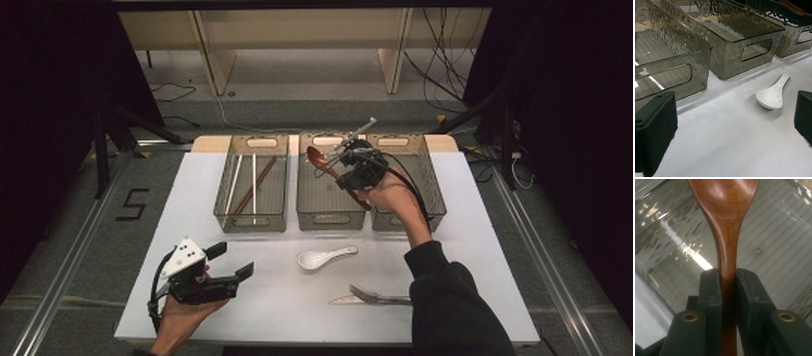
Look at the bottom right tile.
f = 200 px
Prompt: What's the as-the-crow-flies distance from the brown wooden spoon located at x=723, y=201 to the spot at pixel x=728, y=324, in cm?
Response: Estimated: 5.2 cm.

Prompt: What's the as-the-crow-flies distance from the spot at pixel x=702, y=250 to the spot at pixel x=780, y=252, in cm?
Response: Estimated: 10.2 cm.

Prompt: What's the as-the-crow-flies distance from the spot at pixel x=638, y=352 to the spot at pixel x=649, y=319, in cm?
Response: Estimated: 18.7 cm.

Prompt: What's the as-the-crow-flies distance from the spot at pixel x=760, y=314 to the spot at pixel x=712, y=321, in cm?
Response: Estimated: 1.7 cm.

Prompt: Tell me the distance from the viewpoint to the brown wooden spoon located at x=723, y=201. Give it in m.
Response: About 0.078 m.

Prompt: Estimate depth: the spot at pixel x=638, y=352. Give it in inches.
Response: It's about 2.2 in away.

